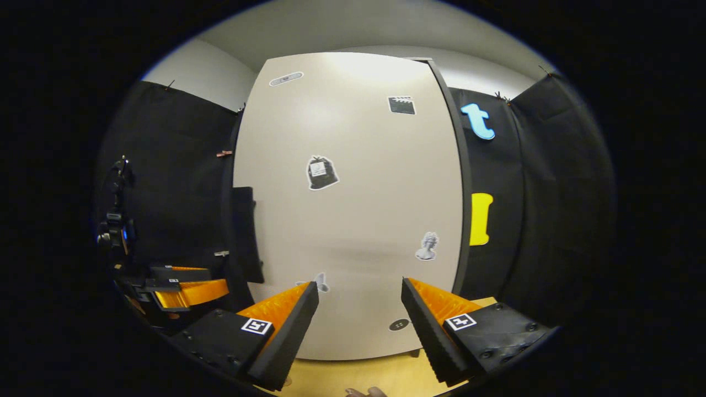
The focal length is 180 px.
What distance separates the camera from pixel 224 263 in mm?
771

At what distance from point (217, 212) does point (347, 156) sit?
37.75 inches

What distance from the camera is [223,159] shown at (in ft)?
2.778

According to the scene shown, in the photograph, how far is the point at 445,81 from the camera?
2.464 ft

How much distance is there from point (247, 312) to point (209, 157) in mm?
1102

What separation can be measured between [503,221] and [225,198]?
4.917ft

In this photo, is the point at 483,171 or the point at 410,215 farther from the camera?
the point at 483,171

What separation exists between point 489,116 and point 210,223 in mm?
1742

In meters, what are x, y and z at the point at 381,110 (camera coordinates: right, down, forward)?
(0.043, -0.168, 0.245)

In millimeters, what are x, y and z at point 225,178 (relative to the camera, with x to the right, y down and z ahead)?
(-748, -162, 824)

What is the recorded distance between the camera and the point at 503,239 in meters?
0.652

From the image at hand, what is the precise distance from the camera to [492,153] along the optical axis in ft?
2.247

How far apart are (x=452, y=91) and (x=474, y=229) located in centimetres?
89.8

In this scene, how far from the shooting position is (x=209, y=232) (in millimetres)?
739

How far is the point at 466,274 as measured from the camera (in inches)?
26.97

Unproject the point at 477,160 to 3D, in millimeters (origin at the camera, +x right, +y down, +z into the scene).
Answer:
(609, -237, 703)

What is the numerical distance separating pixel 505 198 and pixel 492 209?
110 mm

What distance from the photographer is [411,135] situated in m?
0.238

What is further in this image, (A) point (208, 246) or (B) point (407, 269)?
(A) point (208, 246)

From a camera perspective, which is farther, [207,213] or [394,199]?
[207,213]

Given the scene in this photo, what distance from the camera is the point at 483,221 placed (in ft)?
2.240
